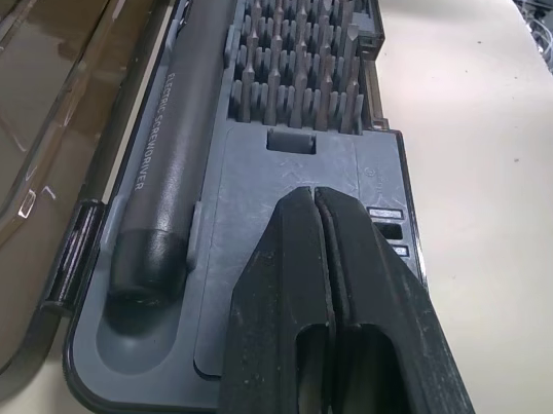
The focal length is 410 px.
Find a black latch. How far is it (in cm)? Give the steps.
Location: (82, 233)
Edges: (57, 309), (93, 201)
Size in pixels = √((93 - 57)² + (309 - 201)²) = 114 px
Actual size ≈ 2.8 cm
Depth = focal length · actual size / size in pixels = 410 · 2.8 / 114 = 10.1 cm
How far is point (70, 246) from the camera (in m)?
0.10
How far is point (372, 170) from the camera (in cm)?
11.8
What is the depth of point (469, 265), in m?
0.12
